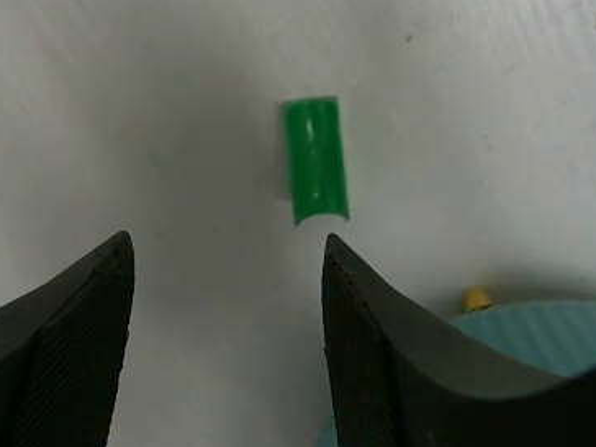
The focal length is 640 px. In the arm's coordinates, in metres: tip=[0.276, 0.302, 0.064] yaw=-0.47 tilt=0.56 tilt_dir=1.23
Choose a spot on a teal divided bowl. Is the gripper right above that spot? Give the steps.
Teal divided bowl: pixel (564, 338)
Going straight down, the gripper lands at: (246, 174)
Gap right in the image ~ 0.086 m
Gap up in the image ~ -0.027 m
Image right, in the arm's axes = (cos(yaw), sin(yaw)) = (cos(-0.47), sin(-0.47)) = (0.892, -0.453)
Image up, in the arm's axes = (-sin(yaw), cos(yaw)) = (0.453, 0.892)
Move = gap right * image right + gap up * image up = 0.086 * (0.892, -0.453) + (-0.027) * (0.453, 0.892) = (0.064, -0.063) m
Goal = tip + move = (0.276, 0.302) + (0.064, -0.063) = (0.340, 0.239) m
Length of the move = sqrt(0.064**2 + (-0.063)**2) = 0.090 m
Lined up (within 0.02 m)? 0.090 >= 0.02, so no
